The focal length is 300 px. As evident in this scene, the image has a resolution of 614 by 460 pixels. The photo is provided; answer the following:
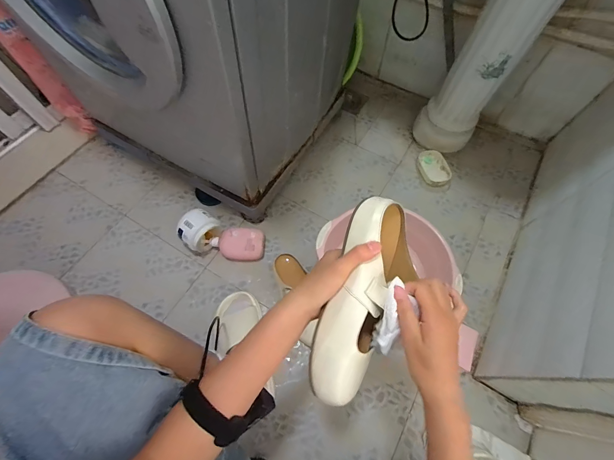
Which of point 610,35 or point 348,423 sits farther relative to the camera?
point 610,35

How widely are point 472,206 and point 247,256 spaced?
69.5 centimetres

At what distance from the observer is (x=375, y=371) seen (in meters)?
0.69

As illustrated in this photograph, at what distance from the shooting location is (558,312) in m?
0.55

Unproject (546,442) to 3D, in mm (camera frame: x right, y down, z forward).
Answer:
(478, 423, 591)

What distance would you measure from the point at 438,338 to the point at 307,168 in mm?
742

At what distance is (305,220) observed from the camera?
86.9cm

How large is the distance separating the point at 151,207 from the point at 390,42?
960mm

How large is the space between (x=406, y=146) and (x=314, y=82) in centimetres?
44.4

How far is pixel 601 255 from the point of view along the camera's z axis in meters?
0.52

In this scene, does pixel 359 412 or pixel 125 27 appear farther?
pixel 359 412

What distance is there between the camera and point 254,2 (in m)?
0.41

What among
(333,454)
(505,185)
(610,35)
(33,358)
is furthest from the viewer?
(505,185)

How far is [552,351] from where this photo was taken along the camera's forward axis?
512mm

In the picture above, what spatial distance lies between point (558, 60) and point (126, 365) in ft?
4.01

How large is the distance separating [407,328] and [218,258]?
598 millimetres

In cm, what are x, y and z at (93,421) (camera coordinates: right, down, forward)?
(-20.6, 18.4, 28.5)

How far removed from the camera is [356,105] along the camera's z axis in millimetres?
1115

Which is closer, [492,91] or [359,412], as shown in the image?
[359,412]

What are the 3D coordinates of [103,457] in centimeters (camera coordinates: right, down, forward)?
(-20.0, 22.3, 29.1)

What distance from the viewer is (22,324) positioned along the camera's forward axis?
10.93 inches

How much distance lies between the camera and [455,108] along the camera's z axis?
2.815 ft

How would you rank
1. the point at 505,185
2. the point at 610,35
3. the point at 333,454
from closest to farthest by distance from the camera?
the point at 333,454 → the point at 610,35 → the point at 505,185
